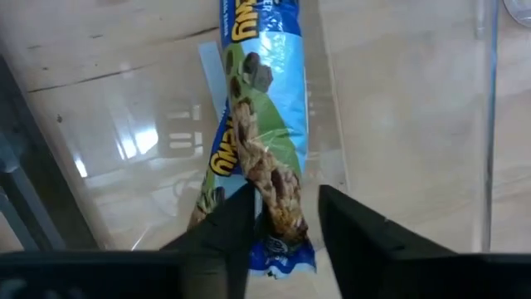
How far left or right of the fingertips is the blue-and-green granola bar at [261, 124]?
1.2 centimetres left
